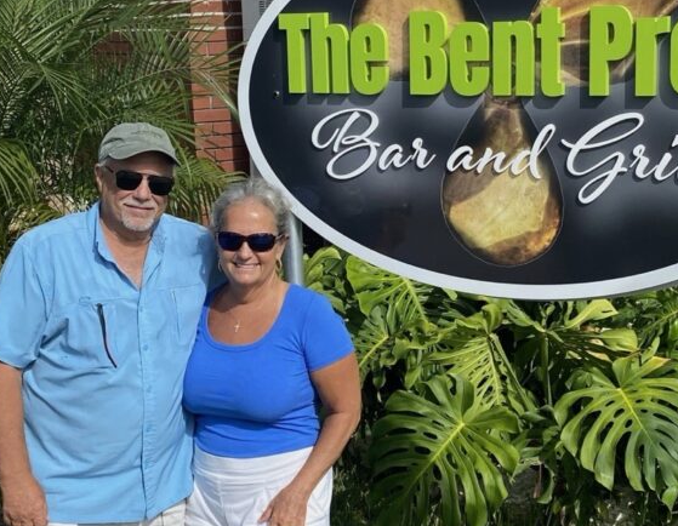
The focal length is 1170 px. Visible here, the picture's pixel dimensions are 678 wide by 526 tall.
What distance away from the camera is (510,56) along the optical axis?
3.17 metres

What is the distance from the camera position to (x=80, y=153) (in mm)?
4400

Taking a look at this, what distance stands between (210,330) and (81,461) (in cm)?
46

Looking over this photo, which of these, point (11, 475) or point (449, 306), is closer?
point (11, 475)

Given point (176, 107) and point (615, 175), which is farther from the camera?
point (176, 107)

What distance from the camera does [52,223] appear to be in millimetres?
2963

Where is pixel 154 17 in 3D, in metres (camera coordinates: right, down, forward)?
(-0.73, -0.97, 4.65)

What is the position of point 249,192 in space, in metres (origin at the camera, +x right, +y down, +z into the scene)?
(-0.23, -0.18, 2.95)

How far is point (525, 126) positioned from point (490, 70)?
0.60 ft

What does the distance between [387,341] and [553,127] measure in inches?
83.0

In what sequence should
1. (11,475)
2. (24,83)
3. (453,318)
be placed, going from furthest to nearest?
(453,318) > (24,83) > (11,475)

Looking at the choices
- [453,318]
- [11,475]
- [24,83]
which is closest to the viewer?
[11,475]

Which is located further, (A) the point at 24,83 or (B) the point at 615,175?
(A) the point at 24,83

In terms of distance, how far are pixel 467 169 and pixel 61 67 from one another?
1.76m

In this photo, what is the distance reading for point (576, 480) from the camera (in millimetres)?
4483

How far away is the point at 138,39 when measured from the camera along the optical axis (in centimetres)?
460

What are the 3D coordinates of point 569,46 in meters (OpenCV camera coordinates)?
(0.62, -0.58, 3.10)

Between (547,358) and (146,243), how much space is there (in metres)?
2.26

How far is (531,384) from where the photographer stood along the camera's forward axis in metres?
5.01

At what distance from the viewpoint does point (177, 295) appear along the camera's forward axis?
2993 millimetres

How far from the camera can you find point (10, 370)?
2876 mm

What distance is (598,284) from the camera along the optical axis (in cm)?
315

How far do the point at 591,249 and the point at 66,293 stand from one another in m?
1.38
